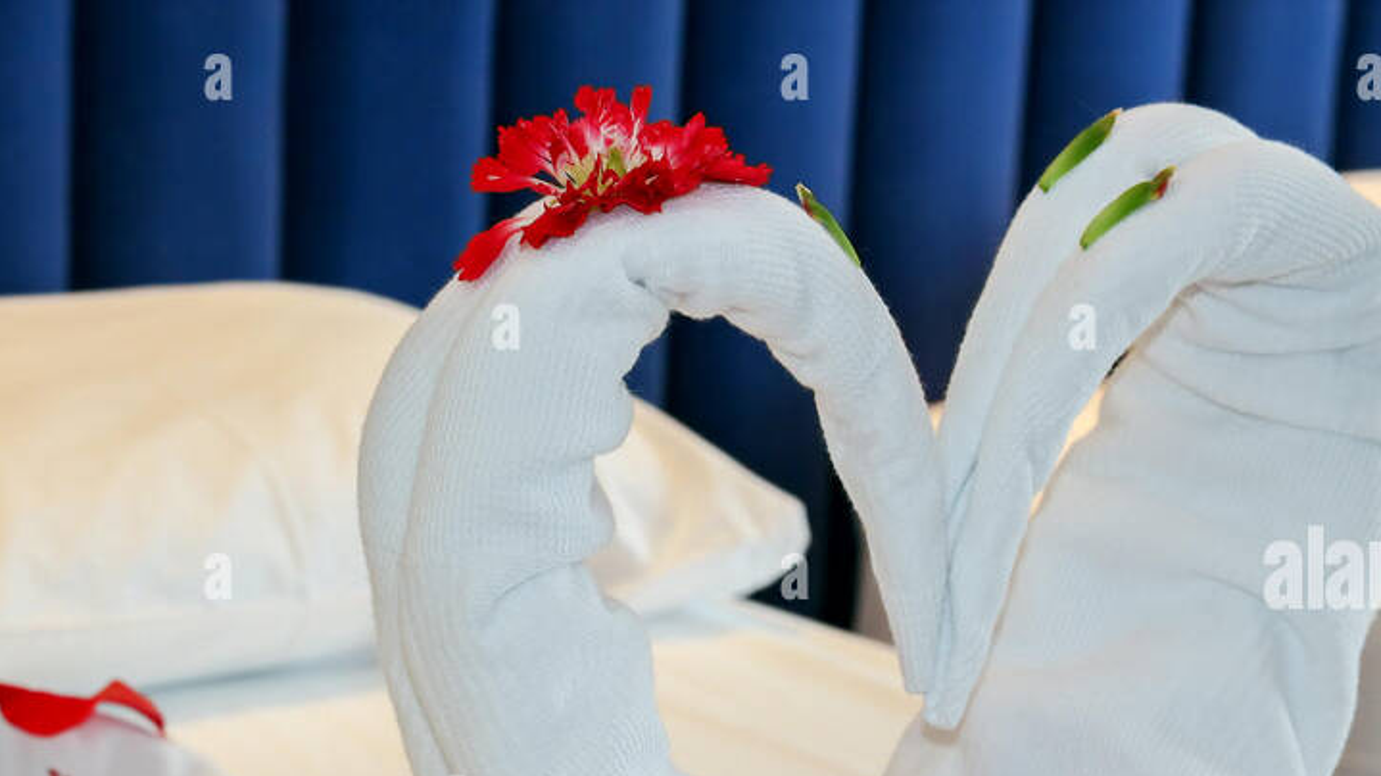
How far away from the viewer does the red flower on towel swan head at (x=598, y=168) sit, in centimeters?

103.1 centimeters

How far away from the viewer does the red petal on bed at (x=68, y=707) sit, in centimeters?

143.7 centimeters

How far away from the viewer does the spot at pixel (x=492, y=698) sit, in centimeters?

104.6 centimeters

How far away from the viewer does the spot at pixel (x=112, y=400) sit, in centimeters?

175.0 centimeters

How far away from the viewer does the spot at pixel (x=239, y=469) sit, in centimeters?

172.8 centimeters

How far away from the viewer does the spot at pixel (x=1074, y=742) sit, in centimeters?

110.1 centimeters

